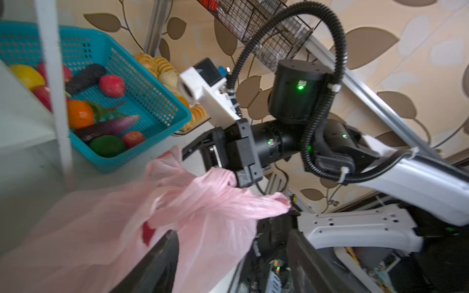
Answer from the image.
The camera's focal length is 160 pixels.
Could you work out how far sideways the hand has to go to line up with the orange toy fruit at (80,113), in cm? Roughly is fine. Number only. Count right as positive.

-32

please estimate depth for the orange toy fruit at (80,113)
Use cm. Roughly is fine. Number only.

34

